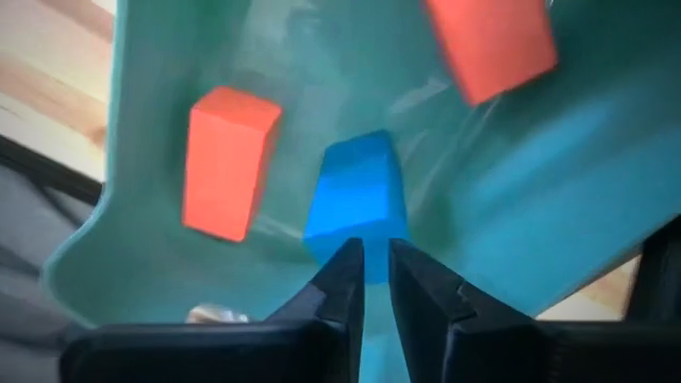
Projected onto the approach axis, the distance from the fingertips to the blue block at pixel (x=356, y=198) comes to 17 mm.
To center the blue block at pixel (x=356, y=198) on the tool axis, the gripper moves 7 mm to the left and 11 mm up.
